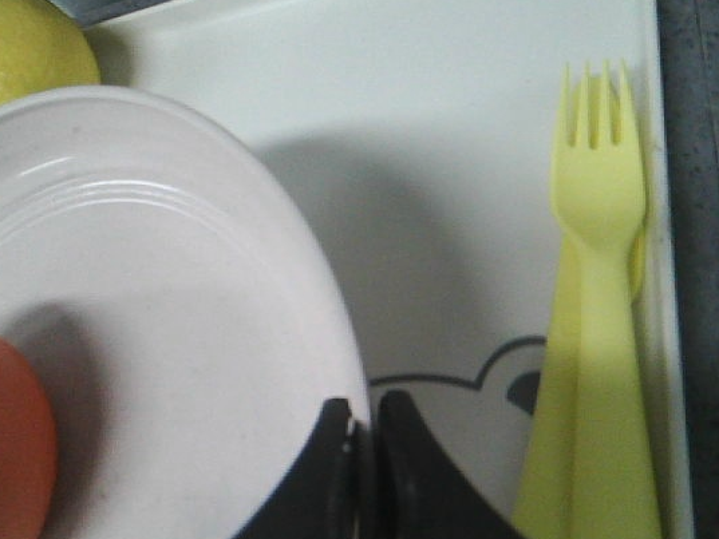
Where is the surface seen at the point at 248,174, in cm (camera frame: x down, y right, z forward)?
(-2.1, -2.4, 14.4)

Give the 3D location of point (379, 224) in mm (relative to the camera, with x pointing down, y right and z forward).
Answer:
(-15, 7, 222)

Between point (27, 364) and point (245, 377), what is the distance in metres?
0.061

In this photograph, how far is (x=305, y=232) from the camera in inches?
5.63

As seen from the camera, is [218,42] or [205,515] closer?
[205,515]

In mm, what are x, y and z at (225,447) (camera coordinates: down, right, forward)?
(40, -30, 149)

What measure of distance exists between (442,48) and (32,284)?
155 millimetres

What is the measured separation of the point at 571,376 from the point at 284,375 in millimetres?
76

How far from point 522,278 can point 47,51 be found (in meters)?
0.211

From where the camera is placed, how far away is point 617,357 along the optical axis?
16.4 cm

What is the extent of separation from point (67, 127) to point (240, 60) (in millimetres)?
125

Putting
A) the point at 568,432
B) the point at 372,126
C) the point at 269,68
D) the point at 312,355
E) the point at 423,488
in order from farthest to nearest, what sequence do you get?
the point at 269,68 → the point at 372,126 → the point at 568,432 → the point at 312,355 → the point at 423,488

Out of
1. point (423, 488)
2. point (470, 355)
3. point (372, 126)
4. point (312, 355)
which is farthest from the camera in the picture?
point (372, 126)

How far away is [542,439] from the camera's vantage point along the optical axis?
0.171 m

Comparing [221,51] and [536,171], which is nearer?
[536,171]

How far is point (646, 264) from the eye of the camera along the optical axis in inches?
6.76

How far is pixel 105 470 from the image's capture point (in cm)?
16.0

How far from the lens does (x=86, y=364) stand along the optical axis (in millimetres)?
169

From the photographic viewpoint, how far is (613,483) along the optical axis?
0.511 ft

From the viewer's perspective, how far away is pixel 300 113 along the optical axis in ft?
0.839

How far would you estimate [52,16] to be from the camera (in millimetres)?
279
